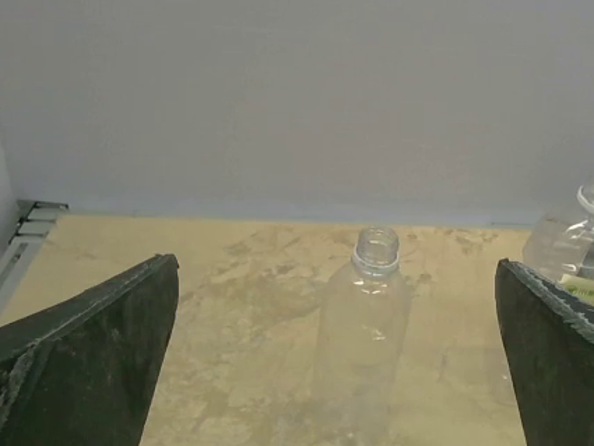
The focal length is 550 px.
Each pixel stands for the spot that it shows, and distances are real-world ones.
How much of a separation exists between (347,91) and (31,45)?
0.358m

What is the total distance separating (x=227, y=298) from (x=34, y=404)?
51.6cm

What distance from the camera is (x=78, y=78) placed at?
2.133 feet

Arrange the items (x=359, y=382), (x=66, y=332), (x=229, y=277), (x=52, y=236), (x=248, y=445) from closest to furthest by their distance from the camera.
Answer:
(x=66, y=332), (x=359, y=382), (x=248, y=445), (x=229, y=277), (x=52, y=236)

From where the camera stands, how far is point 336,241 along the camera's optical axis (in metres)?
0.698

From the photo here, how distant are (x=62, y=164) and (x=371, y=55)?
15.99 inches

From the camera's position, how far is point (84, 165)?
714 millimetres

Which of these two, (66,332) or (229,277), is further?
(229,277)

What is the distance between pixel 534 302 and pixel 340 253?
56.4 cm

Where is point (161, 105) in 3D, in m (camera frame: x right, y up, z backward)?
(-0.161, 0.141, -0.669)

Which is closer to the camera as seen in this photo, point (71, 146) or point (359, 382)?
point (359, 382)

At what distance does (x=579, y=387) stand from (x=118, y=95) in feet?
2.140

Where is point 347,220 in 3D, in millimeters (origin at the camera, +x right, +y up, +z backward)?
(70, 4, -746)

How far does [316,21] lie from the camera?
611 millimetres

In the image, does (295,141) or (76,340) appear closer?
(76,340)

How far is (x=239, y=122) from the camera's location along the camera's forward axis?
0.682 m

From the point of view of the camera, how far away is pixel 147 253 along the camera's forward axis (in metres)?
0.661

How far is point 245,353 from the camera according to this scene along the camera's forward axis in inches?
21.36

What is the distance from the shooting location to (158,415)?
484 mm

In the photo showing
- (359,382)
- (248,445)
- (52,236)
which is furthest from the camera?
(52,236)

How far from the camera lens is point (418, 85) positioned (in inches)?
25.81

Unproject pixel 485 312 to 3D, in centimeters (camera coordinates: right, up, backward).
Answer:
(21.3, -10.2, -60.4)
